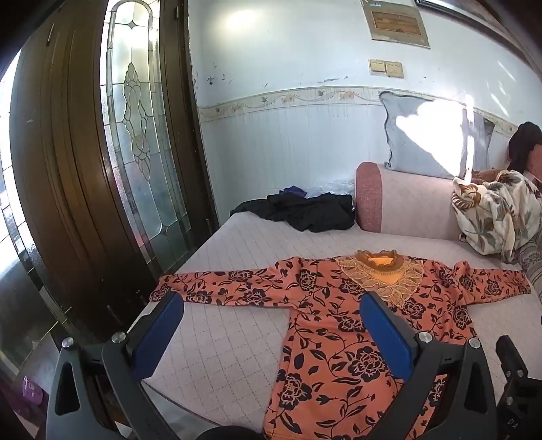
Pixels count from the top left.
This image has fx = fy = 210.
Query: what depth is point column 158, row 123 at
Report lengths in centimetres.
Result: 76.9 centimetres
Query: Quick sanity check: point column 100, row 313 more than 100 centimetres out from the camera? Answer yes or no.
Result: No
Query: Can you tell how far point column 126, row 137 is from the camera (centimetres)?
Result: 63.4 centimetres
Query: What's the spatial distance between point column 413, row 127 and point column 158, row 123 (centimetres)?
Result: 113.6 centimetres
